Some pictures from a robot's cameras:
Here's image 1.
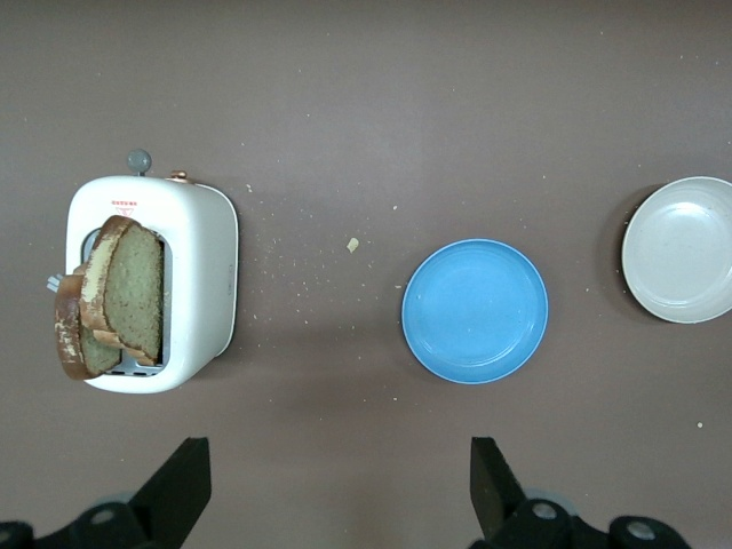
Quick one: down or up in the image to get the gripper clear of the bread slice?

Down.

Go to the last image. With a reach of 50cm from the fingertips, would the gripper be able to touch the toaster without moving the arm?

Yes.

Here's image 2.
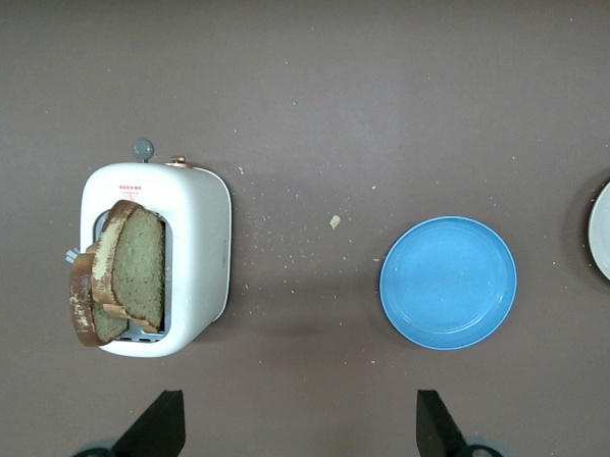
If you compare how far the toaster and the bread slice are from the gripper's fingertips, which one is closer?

The bread slice.

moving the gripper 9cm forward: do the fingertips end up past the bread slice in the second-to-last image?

No.

